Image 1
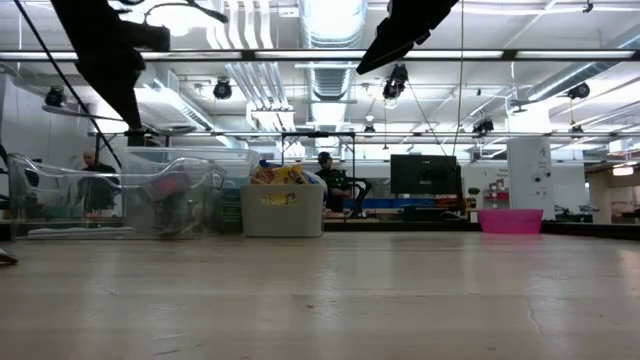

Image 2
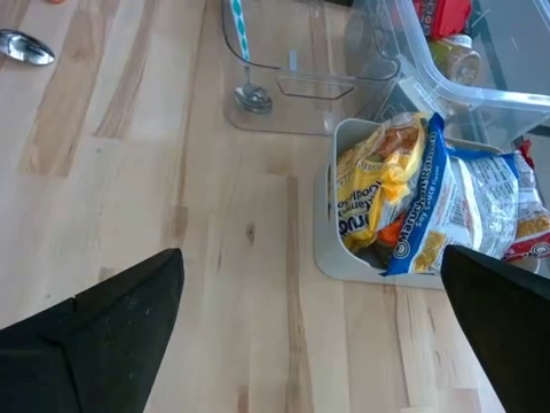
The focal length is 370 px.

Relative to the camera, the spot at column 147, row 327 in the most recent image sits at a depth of 8cm.
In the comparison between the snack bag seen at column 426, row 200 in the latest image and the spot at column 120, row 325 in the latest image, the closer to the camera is the spot at column 120, row 325 in the latest image.
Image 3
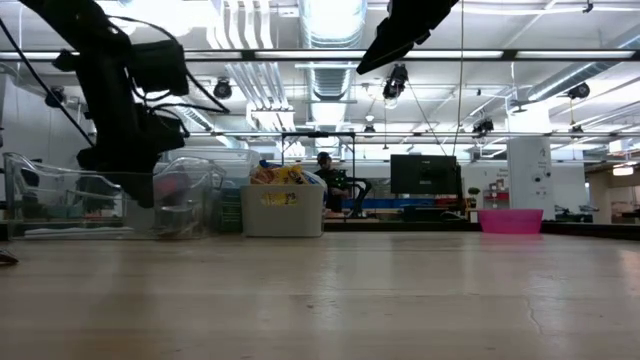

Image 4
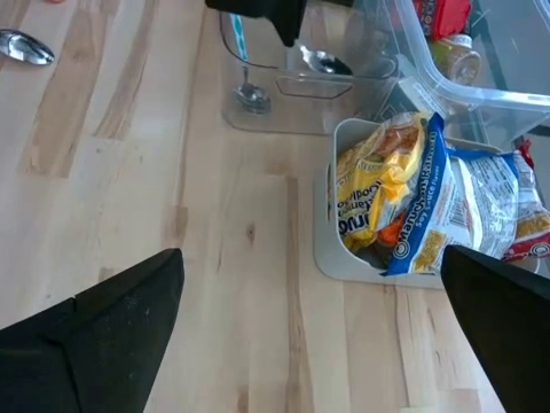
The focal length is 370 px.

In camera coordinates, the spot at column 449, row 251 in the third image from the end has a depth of 10cm.
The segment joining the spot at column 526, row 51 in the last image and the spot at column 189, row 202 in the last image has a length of 40cm.
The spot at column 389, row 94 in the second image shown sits 40cm from the camera.
